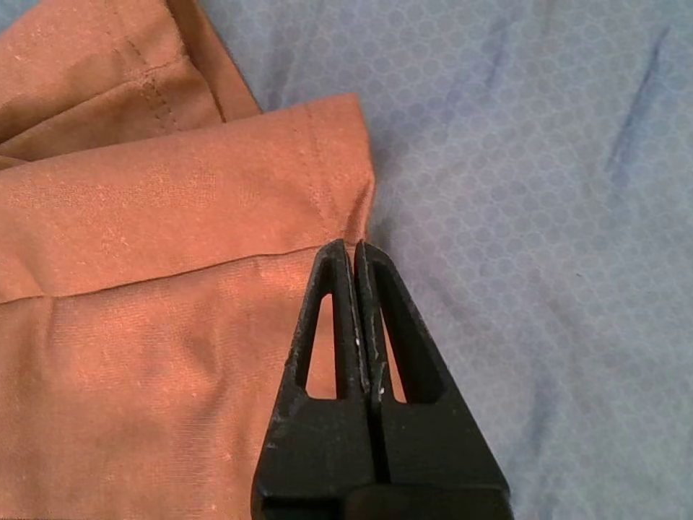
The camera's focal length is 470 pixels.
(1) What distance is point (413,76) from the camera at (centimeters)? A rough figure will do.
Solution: approx. 19 cm
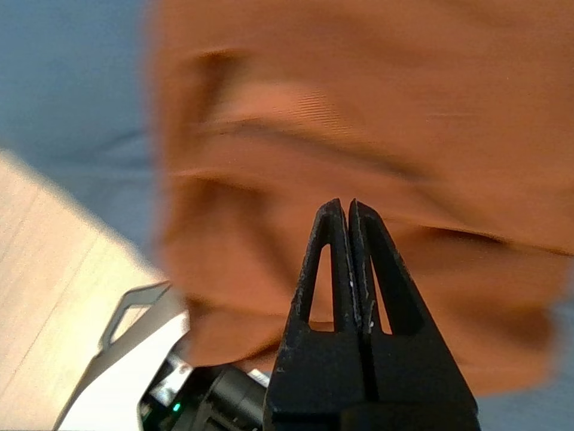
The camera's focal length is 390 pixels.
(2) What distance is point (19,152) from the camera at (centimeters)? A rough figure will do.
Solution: approx. 32 cm
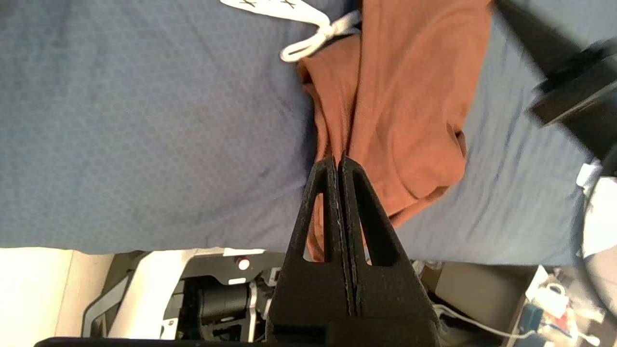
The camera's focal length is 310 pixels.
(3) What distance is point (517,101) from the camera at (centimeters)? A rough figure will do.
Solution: approx. 56 cm
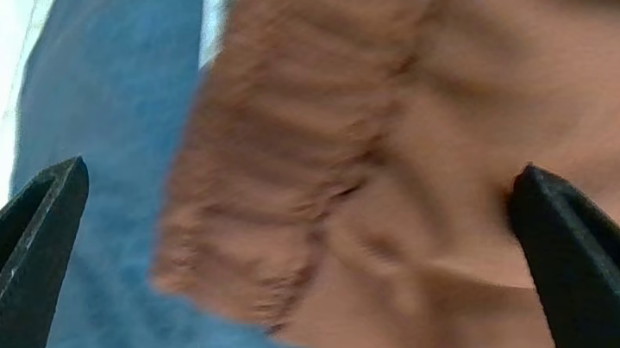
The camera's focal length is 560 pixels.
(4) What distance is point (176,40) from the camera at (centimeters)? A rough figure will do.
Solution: approx. 17 cm
